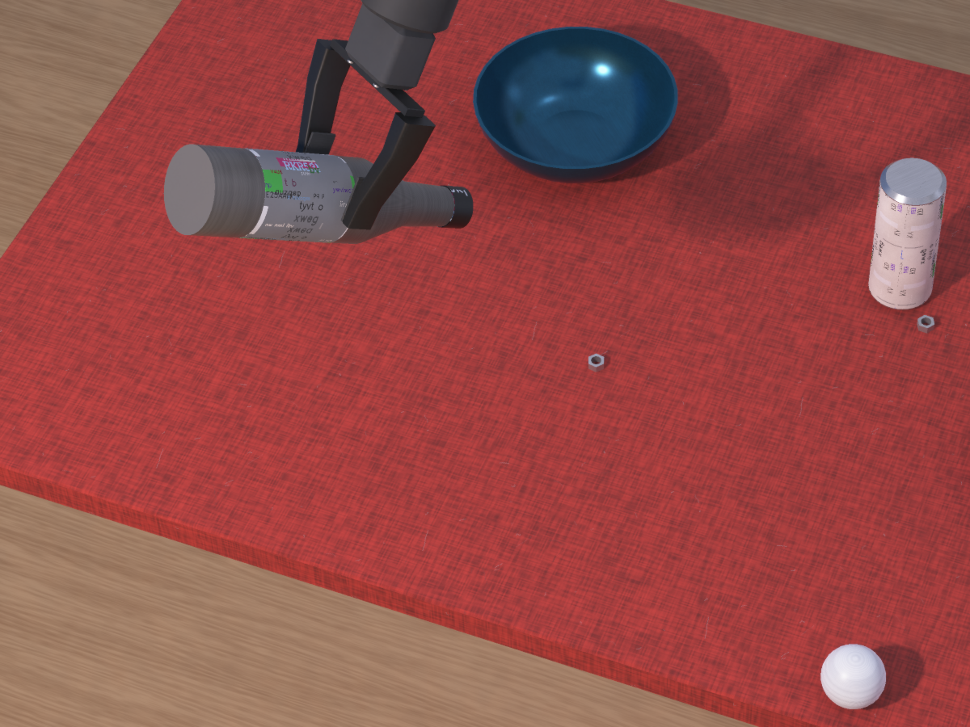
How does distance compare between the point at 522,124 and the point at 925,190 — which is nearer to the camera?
the point at 925,190

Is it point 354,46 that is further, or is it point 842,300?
point 842,300

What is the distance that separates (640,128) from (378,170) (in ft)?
2.105

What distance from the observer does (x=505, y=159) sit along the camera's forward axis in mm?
2346

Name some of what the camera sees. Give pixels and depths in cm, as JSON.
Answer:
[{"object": "nut", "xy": [924, 327], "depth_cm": 224.1}]

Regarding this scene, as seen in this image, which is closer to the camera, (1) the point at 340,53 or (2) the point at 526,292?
(1) the point at 340,53

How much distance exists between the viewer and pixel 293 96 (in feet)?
8.052

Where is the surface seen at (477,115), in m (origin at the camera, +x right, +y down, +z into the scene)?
(-0.007, -0.215, 2.350)

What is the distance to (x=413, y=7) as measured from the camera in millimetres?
1762

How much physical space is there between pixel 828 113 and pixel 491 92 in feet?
0.991

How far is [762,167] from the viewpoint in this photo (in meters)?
2.376

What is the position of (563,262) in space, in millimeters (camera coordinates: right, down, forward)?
(67, -86, 2310)

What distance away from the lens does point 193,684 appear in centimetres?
316.0

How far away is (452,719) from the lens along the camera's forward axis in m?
3.117

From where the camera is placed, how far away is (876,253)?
223.0 centimetres

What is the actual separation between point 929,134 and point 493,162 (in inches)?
15.21

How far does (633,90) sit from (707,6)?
1.510 meters

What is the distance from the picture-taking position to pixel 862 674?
1976 mm
